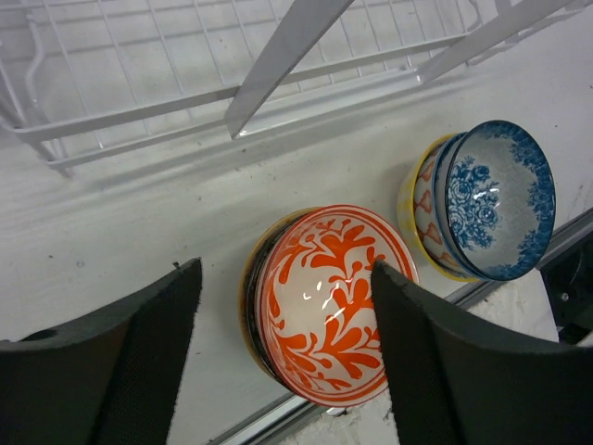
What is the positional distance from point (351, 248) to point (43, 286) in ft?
0.65

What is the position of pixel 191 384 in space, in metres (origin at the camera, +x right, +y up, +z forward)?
(-0.077, -0.110, 0.249)

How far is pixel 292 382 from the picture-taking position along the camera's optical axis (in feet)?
0.62

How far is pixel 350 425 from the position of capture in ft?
0.96

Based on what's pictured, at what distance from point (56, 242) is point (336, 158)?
21.3 centimetres

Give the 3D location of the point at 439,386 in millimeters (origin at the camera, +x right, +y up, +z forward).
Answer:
(26, -31, 69)

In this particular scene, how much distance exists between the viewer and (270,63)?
14.0cm

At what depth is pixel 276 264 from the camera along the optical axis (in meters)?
0.23

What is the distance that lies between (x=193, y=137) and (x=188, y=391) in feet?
0.59

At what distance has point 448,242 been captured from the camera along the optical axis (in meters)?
0.25

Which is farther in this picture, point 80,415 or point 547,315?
point 547,315

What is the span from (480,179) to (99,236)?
0.30m

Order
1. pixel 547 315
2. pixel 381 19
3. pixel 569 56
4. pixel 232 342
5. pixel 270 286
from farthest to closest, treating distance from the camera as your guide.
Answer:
pixel 569 56, pixel 547 315, pixel 381 19, pixel 232 342, pixel 270 286

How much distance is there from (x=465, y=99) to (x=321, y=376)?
32.0 centimetres

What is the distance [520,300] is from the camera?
0.39 meters

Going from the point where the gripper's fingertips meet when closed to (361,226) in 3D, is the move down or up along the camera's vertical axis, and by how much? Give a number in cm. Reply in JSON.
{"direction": "up", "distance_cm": 2.4}

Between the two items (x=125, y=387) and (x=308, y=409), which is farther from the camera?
(x=308, y=409)

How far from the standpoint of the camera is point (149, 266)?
0.799 feet

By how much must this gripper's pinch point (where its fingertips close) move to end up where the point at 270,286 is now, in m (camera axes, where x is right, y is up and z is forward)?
(-0.011, -0.011, 0.065)

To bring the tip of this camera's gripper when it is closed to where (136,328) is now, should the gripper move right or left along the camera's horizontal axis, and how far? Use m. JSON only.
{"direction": "left", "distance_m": 0.037}

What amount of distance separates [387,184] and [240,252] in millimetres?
150

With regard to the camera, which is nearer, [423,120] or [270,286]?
[270,286]

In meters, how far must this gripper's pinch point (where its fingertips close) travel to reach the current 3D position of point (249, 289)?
0.06

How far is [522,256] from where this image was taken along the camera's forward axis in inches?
11.32

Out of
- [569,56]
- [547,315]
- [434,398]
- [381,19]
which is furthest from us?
[569,56]

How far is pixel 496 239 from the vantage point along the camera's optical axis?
0.31 meters

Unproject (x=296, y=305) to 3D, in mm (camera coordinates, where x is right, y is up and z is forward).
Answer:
(-4, -54, 244)
